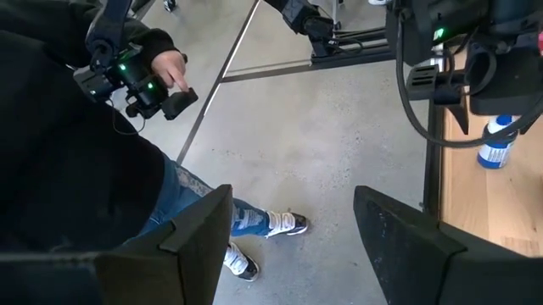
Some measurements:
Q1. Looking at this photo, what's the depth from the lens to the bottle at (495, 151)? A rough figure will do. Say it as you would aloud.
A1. thirty-six centimetres

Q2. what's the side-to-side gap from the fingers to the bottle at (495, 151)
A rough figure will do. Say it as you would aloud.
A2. right by twenty-nine centimetres

